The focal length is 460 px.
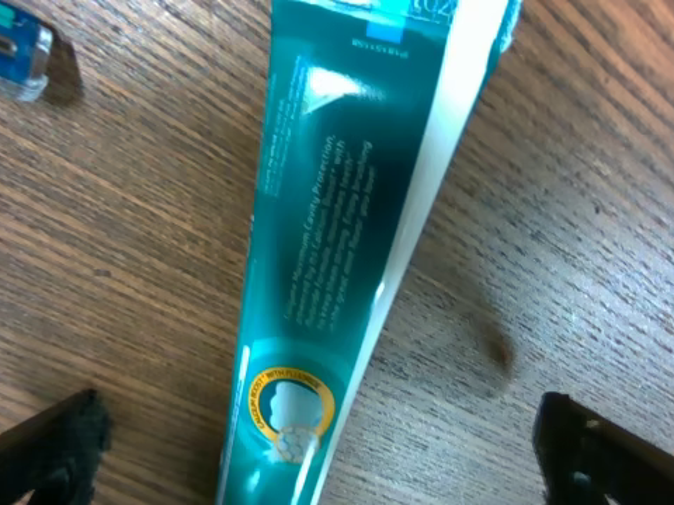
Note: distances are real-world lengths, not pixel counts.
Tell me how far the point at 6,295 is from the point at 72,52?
4.7 cm

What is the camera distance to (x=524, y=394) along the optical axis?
0.347 feet

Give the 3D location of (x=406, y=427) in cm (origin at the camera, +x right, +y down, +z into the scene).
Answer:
(1.6, 4.1, 10.6)

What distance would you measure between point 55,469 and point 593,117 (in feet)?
0.371

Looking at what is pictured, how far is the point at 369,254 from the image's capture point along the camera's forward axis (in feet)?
0.216

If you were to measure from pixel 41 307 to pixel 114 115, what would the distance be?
0.133 feet

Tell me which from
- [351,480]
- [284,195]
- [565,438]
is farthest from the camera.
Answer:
[351,480]

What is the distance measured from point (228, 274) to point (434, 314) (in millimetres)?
42

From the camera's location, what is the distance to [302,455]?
79 mm

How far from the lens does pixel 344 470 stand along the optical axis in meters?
0.110

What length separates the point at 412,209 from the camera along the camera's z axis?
0.064 metres

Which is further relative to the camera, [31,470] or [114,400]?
[114,400]

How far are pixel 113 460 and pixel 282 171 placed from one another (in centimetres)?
8.3

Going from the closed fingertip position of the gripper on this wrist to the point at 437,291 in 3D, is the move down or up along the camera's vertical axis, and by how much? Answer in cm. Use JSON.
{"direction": "up", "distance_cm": 2.6}

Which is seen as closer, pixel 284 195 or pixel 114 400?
pixel 284 195

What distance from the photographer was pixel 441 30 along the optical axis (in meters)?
0.058

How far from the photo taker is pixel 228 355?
92 millimetres

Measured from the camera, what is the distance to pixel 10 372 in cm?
9.0

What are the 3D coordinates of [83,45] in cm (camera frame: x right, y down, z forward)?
(-3.9, -3.2, 6.8)

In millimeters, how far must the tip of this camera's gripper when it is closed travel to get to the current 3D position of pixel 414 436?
27

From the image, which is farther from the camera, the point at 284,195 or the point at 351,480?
the point at 351,480

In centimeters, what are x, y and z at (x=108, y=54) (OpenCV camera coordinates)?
(-3.5, -3.1, 6.9)

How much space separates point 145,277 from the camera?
0.084 m

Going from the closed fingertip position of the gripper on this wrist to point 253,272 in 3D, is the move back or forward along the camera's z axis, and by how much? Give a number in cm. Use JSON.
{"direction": "back", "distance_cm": 2.5}

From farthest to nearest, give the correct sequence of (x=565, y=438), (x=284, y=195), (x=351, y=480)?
(x=351, y=480), (x=565, y=438), (x=284, y=195)

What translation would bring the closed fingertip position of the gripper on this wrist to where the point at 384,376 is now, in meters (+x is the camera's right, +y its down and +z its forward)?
(0.015, -0.007, 0.004)
